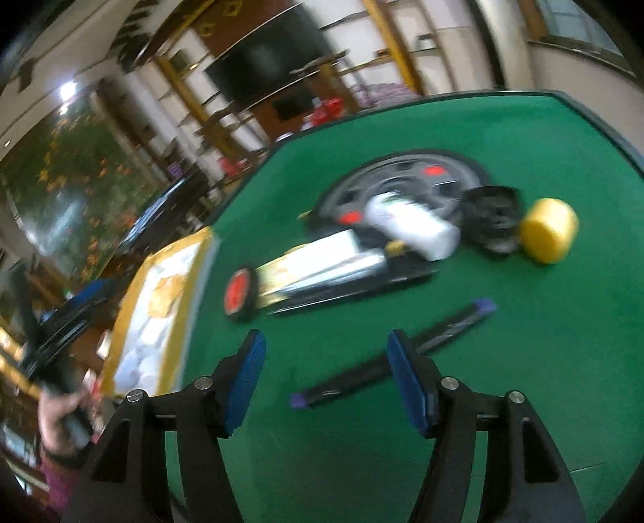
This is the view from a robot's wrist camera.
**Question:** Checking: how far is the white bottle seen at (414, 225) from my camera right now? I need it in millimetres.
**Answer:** ~183 millimetres

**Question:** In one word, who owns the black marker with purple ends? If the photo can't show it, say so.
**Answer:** Unknown

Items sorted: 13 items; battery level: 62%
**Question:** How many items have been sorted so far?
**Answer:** 13 items have been sorted so far.

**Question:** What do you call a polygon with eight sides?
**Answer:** An octagon

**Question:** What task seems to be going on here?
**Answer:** A gripper seems to be reaching for the black marker on the table.

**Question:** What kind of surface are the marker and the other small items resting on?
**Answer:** A green table top

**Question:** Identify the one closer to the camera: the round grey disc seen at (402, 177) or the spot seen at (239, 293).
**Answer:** the spot seen at (239, 293)

